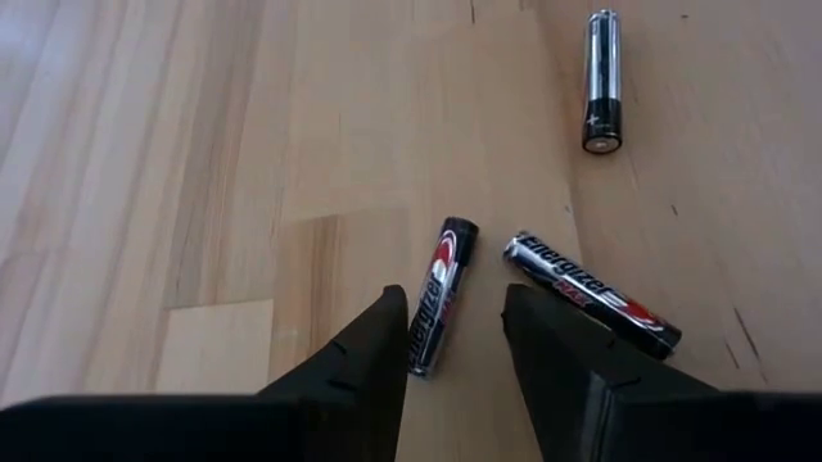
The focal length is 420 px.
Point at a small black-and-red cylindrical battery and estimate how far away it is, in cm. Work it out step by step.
Pixel: (439, 295)
Edges: (414, 375), (463, 219)
Size in the image = √((463 - 414)² + (375 - 219)²) = 164 px
True size ≈ 4.3 cm
Distance from the camera = focal length · true size / size in the image = 420 · 4.3 / 164 = 11.0 cm
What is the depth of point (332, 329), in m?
0.123
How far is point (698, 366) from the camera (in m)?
0.094
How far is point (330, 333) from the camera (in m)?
0.122
